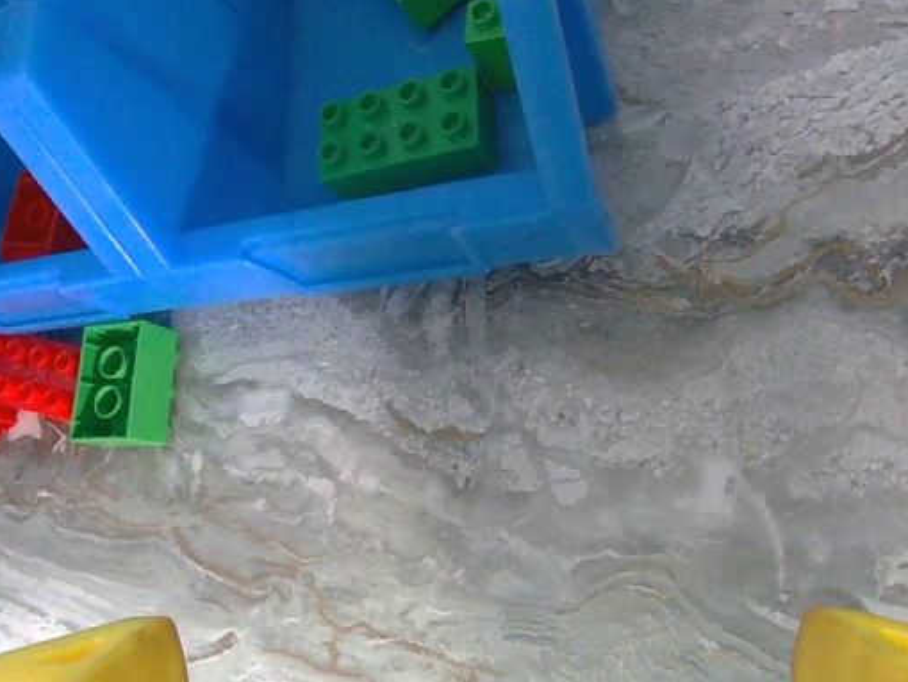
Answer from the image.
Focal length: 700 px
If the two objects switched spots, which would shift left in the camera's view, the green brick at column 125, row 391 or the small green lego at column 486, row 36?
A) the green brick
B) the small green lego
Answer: B)
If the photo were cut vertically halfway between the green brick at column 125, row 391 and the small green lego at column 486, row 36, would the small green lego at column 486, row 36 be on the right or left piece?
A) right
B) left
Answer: A)
